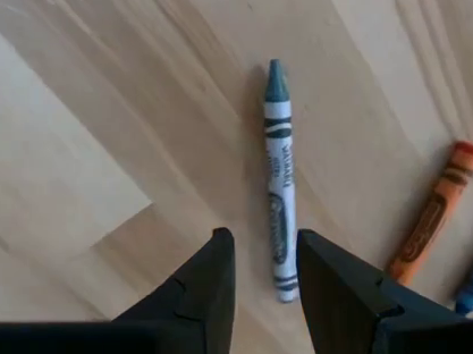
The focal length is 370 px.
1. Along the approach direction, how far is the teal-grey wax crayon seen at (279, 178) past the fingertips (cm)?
2.5 centimeters or so.
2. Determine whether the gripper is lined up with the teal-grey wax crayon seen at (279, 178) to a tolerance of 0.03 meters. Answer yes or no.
Yes.
